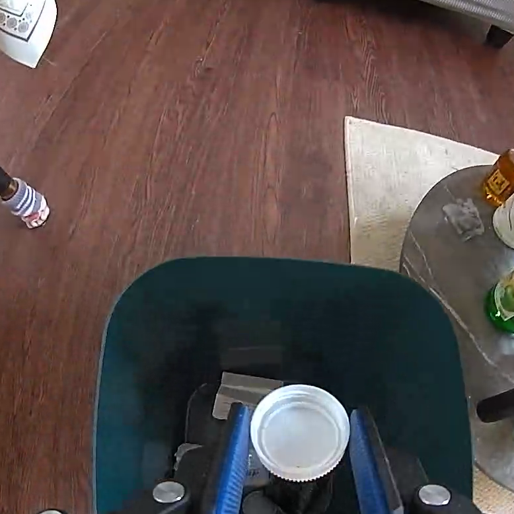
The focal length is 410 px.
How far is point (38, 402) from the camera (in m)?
0.446
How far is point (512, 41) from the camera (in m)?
1.025
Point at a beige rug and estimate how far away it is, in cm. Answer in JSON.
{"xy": [382, 173], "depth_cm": 65.9}
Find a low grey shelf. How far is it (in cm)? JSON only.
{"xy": [441, 245], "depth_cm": 46.3}
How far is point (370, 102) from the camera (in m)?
0.731
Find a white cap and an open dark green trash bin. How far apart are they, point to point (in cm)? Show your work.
White cap: at (300, 429), depth: about 12.3 cm
Open dark green trash bin: at (144, 326), depth: about 26.5 cm
Offset across the image: about 11.0 cm
Depth offset = 26.5 - 12.3 = 14.2 cm
Total distance = sqrt(offset across the image^2 + depth offset^2) = sqrt(11.0^2 + 14.2^2) = 18.0 cm
